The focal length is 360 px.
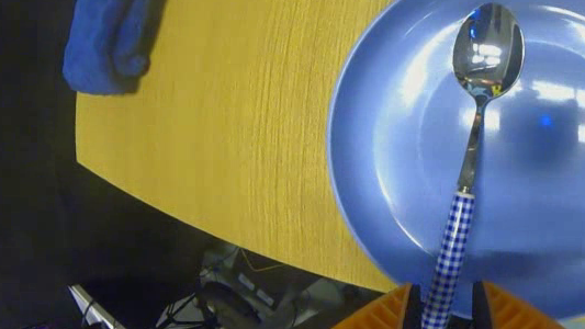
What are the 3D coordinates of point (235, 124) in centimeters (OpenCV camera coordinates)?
(-4.6, -3.4, 27.7)

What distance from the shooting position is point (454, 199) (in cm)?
16.0

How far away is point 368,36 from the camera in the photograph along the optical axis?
0.544 feet

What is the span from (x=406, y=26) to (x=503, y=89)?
2.44 inches

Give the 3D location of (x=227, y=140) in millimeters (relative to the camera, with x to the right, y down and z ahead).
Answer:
(-53, -20, 284)

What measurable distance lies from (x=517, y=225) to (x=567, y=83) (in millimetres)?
90

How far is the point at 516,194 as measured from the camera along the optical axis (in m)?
0.156

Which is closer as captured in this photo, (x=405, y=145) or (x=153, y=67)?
(x=405, y=145)

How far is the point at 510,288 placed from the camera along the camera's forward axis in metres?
0.153

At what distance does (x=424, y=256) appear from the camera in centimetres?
17.9

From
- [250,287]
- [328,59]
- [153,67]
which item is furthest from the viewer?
[250,287]

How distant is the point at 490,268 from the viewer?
6.45 inches

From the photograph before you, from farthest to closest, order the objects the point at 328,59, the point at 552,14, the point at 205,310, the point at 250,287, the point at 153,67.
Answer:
the point at 205,310
the point at 250,287
the point at 153,67
the point at 328,59
the point at 552,14

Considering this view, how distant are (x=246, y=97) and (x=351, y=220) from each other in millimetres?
140

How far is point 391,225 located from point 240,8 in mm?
220

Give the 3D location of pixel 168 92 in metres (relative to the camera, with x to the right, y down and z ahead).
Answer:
(-0.127, -0.073, 0.332)

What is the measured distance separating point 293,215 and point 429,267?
0.355 feet

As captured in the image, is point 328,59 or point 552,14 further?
point 328,59

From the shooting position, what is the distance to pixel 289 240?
261 mm

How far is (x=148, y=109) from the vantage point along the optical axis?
35.7 cm

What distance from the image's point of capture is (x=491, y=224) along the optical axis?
0.541 feet

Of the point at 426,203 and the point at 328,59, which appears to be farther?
the point at 328,59

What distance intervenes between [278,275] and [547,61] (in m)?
0.734
